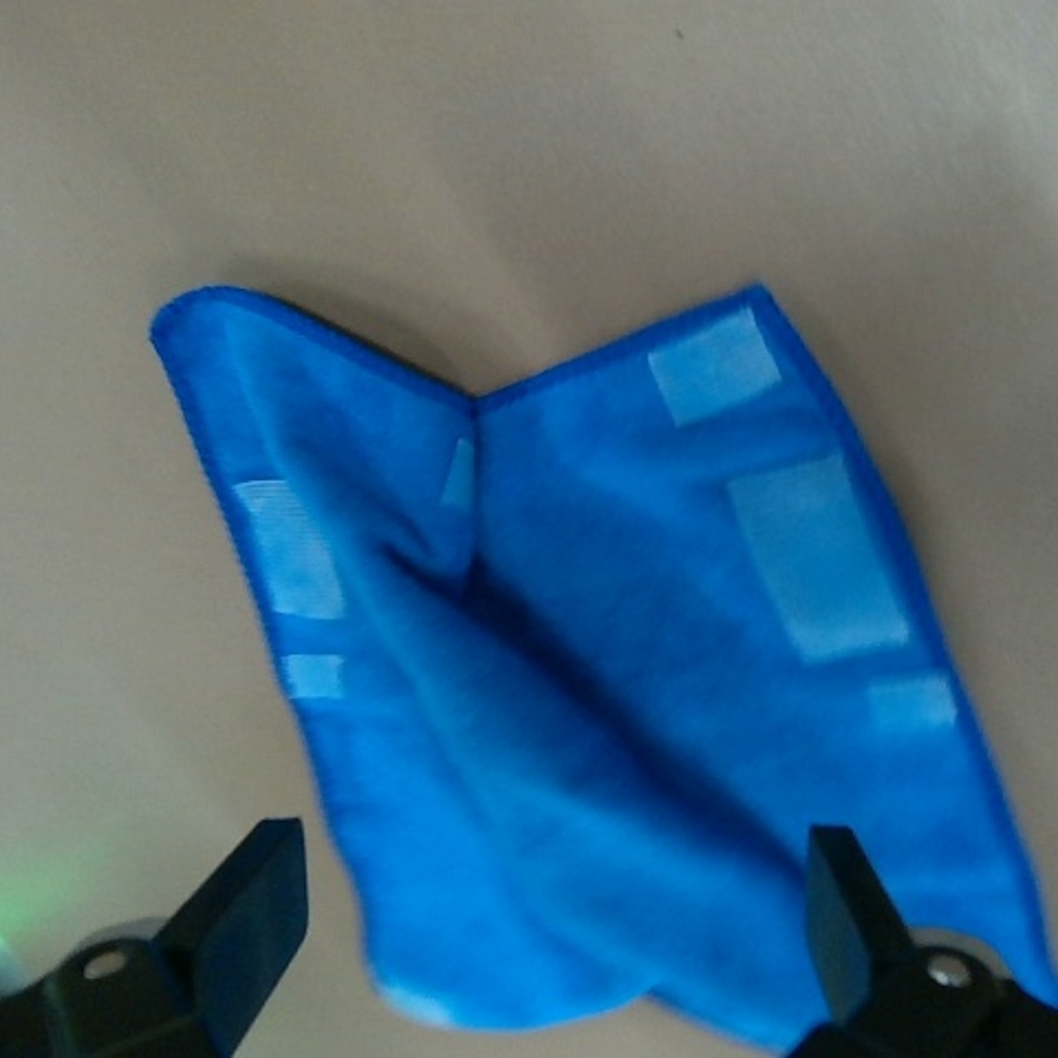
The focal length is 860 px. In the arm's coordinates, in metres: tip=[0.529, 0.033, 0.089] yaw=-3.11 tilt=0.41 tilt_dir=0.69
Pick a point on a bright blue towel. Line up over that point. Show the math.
Bright blue towel: pixel (598, 616)
Spot straight below the gripper: (680, 633)
Offset right in the picture ~ -0.025 m
Offset up in the picture ~ 0.002 m
Picture right, in the arm's axes = (cos(yaw), sin(yaw)) = (cos(-3.11), sin(-3.11)) = (-1.000, -0.032)
Picture up, in the arm's axes = (-sin(yaw), cos(yaw)) = (0.032, -1.000)
Move = offset right * picture right + offset up * picture up = -0.025 * (-1.000, -0.032) + 0.002 * (0.032, -1.000) = (0.025, -0.001) m
Goal = tip + move = (0.529, 0.033) + (0.025, -0.001) = (0.554, 0.032) m
Distance to move = sqrt(0.025**2 + (-0.001)**2) = 0.025 m
Already lined up (within 0.02 m)? 0.025 >= 0.02, so no
